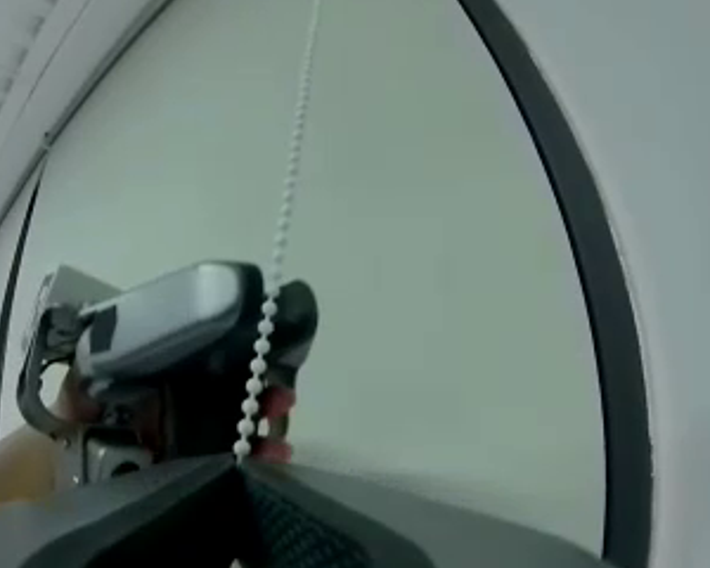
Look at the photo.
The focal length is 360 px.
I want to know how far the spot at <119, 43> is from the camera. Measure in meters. I'd say 1.030 meters.
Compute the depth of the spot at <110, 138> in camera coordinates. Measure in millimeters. The spot at <110, 138> sits about 840 millimeters away.
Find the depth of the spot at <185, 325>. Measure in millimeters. Around 108 millimeters.
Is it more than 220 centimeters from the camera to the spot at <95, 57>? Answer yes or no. No.
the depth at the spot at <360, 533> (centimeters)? Close to 6.5 centimeters.
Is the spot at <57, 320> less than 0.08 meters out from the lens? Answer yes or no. No.
